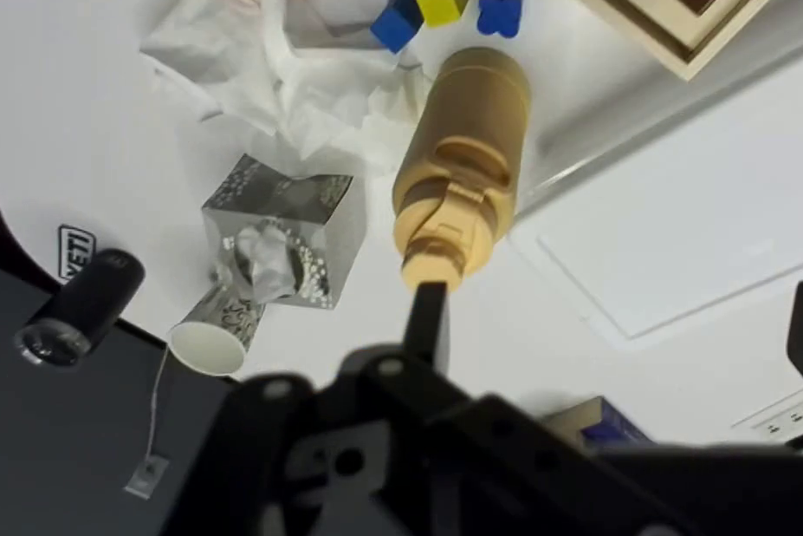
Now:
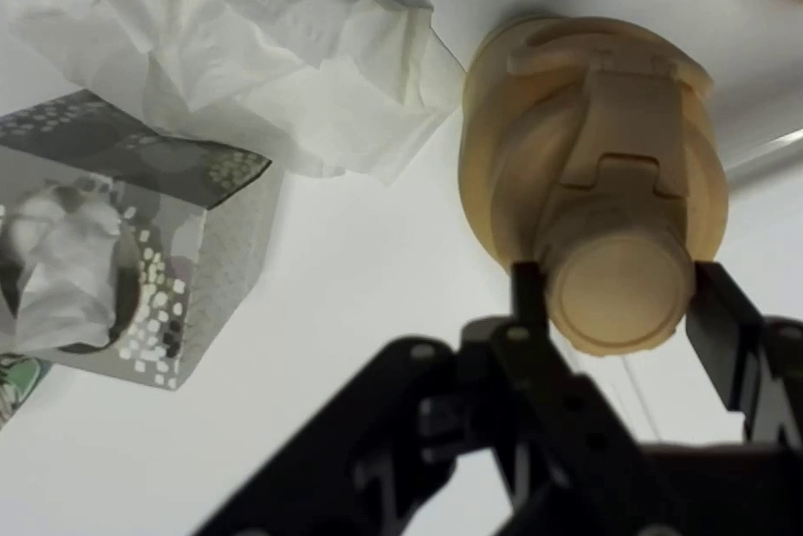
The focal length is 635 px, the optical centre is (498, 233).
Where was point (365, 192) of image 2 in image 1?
hidden
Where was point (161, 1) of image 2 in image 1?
[271, 100]
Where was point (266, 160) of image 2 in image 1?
[349, 178]
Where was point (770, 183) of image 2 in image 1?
[624, 157]
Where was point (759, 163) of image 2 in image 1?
[619, 144]
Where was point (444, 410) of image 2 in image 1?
on the gripper
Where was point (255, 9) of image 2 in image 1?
[321, 101]
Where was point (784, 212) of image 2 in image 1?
[637, 172]
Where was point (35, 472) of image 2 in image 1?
[275, 350]
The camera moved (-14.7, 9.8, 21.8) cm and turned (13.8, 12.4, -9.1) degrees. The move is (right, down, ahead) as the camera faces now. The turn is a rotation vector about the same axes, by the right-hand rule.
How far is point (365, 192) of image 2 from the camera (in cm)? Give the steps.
In image 1: hidden, so can't triangulate
Estimated depth ≈ 41.1 cm
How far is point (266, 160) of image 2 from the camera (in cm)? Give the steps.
In image 1: (349, 178)
Lens distortion: small
With the camera's turn undone = (349, 178) rotated by (-13.8, -12.4, 9.1) degrees = (192, 297)
Parallax in y = 297 - 160 = 137 px
Pixels from centre = 297 - 233 = 64 px
Depth = (focal length * move down - pixels from centre * move ahead) / parallax = (635 * 9.8 - 64 * 21.8) / 137 = (6223 - 1395.2) / 137 = 4827.8 / 137 = 35.2 cm
